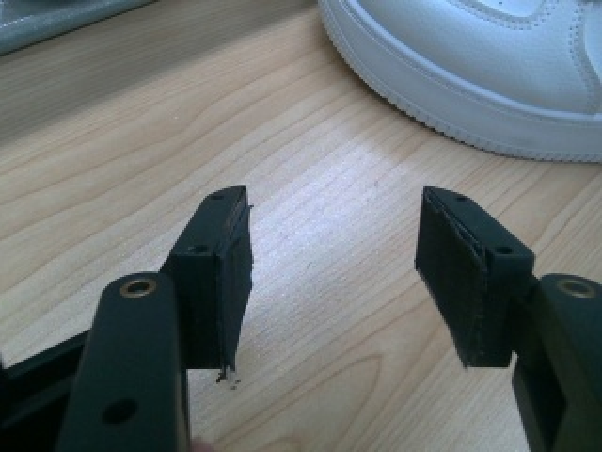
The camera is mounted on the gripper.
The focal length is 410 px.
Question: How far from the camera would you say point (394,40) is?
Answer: Roughly 18.1 cm.

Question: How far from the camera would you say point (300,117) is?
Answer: Roughly 18.9 cm.

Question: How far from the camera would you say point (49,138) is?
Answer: Roughly 16.5 cm.

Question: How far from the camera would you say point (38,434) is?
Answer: Roughly 6.2 cm.

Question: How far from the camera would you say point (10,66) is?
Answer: Roughly 17.7 cm.

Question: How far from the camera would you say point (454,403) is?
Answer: Roughly 14.2 cm.

